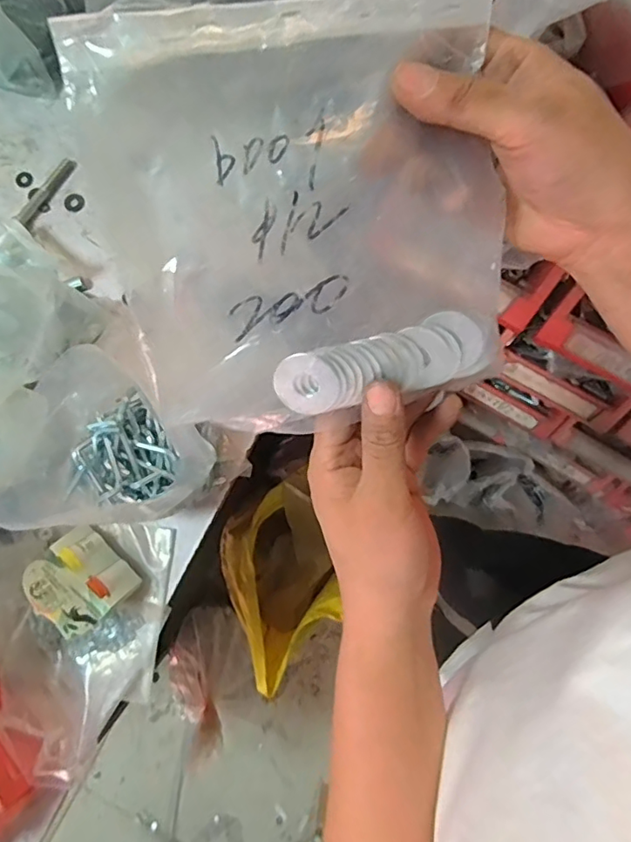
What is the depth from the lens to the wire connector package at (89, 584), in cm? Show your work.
Edges: (35, 614), (111, 545)
True span across the line of sight ≈ 10.9 cm
Span in the image = √((111 - 35)² + (614 - 545)²) = 103 px
Focal length ≈ 540 px
Depth = focal length · true span / span in the image = 540 · 10.9 / 103 = 57.1 cm
